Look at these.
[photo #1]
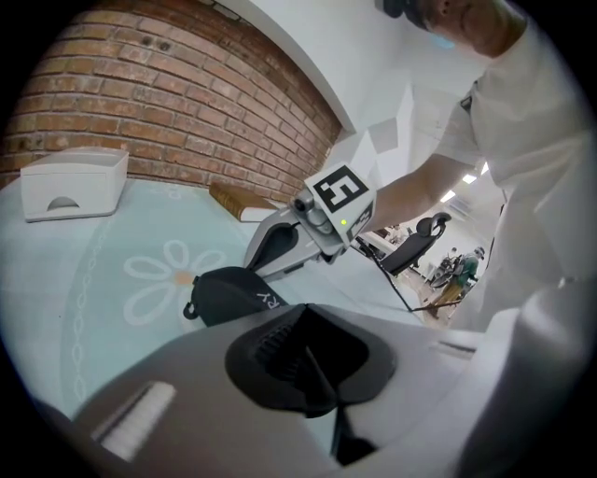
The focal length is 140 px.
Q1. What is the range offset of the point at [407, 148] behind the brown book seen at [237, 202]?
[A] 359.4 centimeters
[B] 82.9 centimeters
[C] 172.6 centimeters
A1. C

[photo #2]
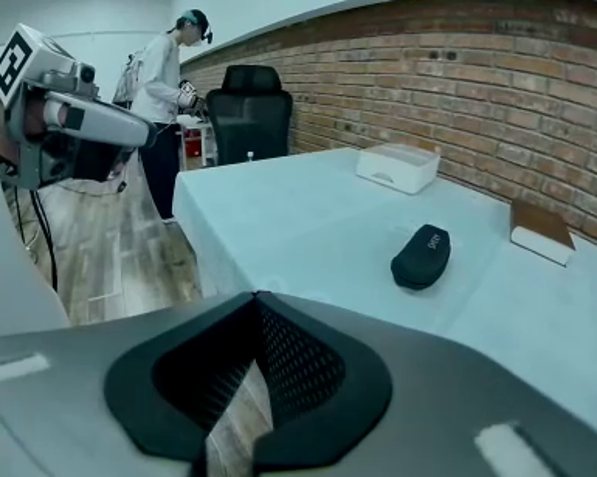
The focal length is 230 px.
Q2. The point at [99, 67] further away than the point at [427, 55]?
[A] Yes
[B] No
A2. A

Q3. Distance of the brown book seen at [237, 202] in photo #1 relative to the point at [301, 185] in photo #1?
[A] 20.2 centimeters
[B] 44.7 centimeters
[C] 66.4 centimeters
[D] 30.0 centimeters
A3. C

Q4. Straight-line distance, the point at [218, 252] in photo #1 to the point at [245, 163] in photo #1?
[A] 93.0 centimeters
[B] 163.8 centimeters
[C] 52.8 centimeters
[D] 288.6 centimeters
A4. C

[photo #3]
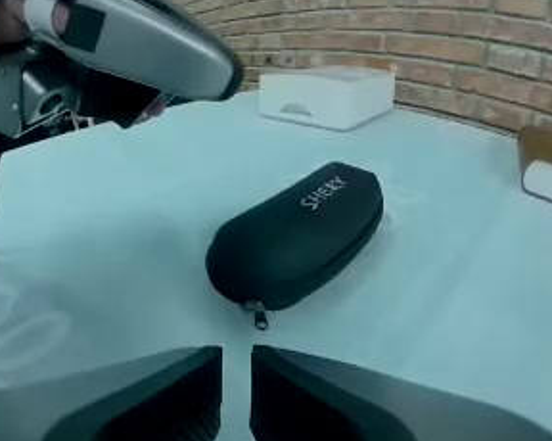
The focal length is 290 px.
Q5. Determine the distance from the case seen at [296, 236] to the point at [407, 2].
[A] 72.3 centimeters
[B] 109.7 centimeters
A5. A

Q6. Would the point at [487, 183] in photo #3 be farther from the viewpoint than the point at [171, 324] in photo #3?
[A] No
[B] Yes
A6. B

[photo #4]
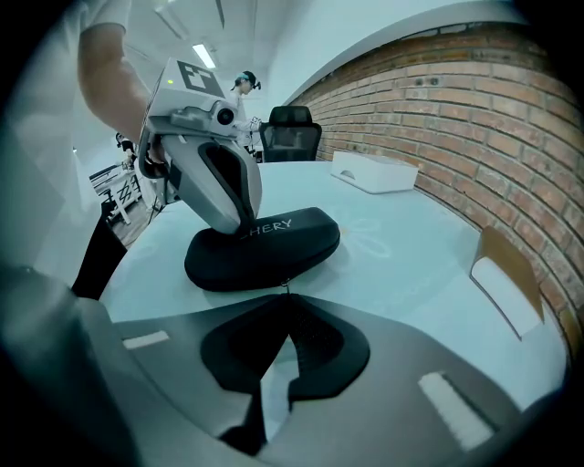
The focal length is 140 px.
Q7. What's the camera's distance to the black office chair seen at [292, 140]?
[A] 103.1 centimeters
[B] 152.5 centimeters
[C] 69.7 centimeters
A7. A

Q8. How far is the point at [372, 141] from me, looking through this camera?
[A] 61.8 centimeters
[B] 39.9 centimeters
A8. A

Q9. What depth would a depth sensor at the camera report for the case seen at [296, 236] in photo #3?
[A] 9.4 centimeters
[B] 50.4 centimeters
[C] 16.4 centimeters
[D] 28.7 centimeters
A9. C

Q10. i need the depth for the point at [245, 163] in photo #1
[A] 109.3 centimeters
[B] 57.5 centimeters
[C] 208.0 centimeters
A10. B

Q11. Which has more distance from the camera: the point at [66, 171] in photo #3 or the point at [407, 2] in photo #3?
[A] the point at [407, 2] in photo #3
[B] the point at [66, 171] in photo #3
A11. A

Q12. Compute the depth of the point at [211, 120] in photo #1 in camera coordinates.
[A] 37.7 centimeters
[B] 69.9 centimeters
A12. A

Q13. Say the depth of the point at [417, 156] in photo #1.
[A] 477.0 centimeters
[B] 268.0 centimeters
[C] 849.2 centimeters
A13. B

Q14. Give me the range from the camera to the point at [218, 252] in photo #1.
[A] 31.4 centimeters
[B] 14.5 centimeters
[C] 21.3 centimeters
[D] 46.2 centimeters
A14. C

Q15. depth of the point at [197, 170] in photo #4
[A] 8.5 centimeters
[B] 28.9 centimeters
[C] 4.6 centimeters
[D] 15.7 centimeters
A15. A

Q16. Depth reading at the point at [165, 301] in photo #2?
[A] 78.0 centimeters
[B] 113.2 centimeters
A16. B

